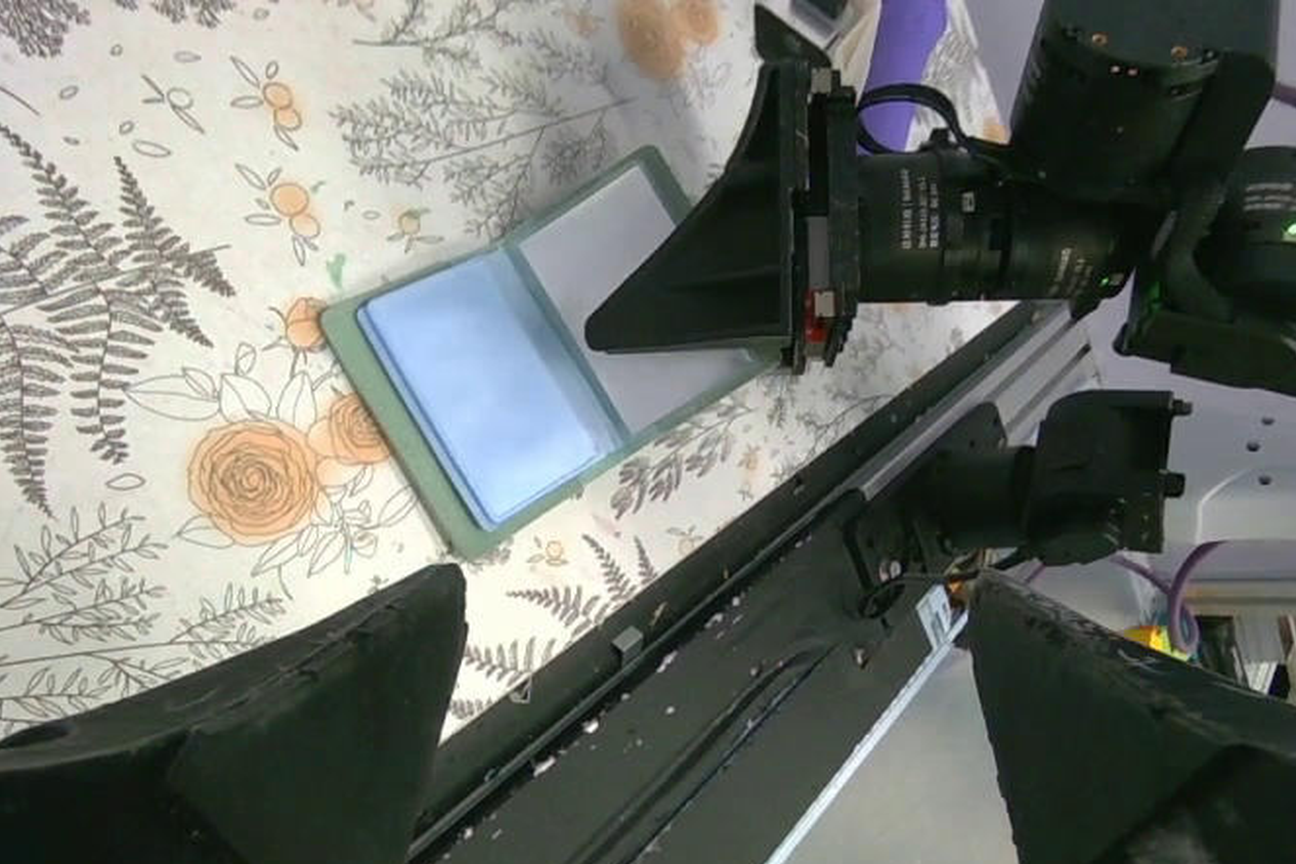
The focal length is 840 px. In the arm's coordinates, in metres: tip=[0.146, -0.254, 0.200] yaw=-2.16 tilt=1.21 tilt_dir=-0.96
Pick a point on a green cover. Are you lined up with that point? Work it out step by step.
Green cover: at (472, 538)
Spot straight below the gripper: (319, 607)
Offset right in the picture: about 0.052 m
Offset up in the picture: about 0.028 m
Picture right, in the arm's axes = (cos(yaw), sin(yaw)) = (cos(-2.16), sin(-2.16)) = (-0.556, -0.831)
Picture up, in the arm's axes = (-sin(yaw), cos(yaw)) = (0.831, -0.556)
Move = offset right * picture right + offset up * picture up = 0.052 * (-0.556, -0.831) + 0.028 * (0.831, -0.556) = (-0.006, -0.059) m
New position = tip + move = (0.146, -0.254) + (-0.006, -0.059) = (0.140, -0.313) m
Distance to move = sqrt((-0.006)^2 + (-0.059)^2) = 0.059 m
Lined up (within 0.02 m)? 0.059 >= 0.02, so no
